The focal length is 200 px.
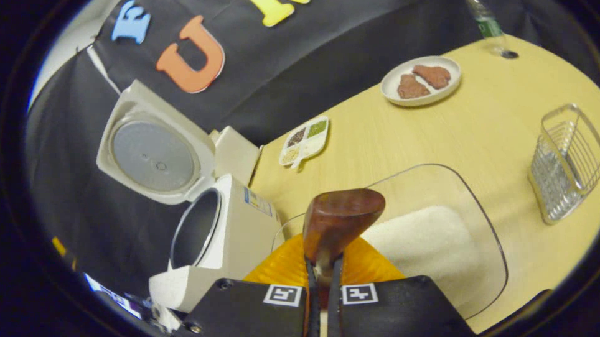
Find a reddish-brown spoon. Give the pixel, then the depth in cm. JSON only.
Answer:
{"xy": [339, 220], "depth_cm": 7.4}

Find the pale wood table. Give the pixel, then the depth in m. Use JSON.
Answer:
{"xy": [481, 129], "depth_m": 0.210}

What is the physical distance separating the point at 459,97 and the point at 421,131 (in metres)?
0.123

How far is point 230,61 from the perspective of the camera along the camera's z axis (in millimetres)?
579

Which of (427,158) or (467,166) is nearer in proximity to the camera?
(467,166)

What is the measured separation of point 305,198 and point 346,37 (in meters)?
0.542

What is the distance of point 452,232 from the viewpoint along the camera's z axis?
167 mm

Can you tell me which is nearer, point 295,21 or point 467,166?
point 467,166

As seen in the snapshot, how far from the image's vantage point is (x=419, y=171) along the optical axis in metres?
0.264

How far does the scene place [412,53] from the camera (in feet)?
1.507

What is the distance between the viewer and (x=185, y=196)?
0.401 meters

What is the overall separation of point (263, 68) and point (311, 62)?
0.166 meters

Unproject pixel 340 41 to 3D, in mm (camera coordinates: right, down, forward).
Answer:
(114, -443, 491)

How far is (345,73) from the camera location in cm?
56.5

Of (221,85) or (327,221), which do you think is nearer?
(327,221)

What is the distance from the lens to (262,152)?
72.7 cm

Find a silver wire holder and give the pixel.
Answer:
(569, 164)

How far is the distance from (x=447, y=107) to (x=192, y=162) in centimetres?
49.0

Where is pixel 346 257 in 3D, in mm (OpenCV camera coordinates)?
(25, 57, 100)

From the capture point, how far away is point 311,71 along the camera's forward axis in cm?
58.2
